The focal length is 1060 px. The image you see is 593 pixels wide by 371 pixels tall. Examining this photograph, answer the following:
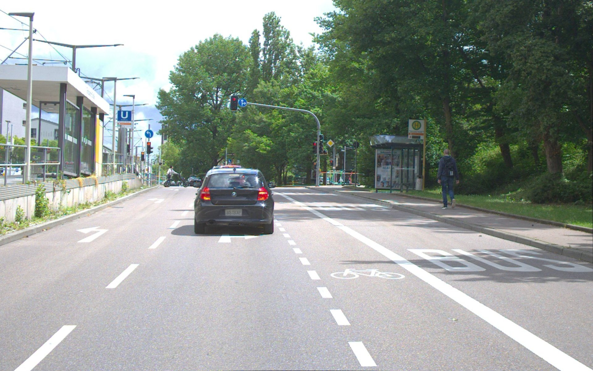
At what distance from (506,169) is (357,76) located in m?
13.4

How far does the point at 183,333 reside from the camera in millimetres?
9525

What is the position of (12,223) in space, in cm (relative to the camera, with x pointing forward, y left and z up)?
(2123, 566, -83)

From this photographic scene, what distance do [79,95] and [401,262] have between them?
61.9 ft

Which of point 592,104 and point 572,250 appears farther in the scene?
point 592,104

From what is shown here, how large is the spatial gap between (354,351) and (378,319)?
176cm

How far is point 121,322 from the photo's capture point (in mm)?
10051

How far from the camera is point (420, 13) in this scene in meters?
45.4

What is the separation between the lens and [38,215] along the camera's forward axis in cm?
2476

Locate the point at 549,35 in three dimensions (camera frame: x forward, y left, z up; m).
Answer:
(33.99, -8.19, 4.65)

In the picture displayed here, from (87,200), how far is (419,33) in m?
18.5

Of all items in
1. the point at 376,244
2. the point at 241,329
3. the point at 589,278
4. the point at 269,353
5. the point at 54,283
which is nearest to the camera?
the point at 269,353

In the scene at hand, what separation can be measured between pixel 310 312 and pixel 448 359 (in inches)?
109

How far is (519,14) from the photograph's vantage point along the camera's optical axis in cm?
3302

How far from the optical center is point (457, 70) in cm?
4672

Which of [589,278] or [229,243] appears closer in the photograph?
[589,278]

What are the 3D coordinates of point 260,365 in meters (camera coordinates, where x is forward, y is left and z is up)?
(8.05, 0.26, -1.39)

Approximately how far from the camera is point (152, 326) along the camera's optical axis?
9897 millimetres

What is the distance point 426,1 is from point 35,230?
116 feet

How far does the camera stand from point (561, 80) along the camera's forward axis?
32.3m

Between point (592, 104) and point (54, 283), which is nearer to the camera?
point (54, 283)

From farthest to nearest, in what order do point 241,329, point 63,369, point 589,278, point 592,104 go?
point 592,104 → point 589,278 → point 241,329 → point 63,369

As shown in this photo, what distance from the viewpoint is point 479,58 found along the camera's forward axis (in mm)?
52470
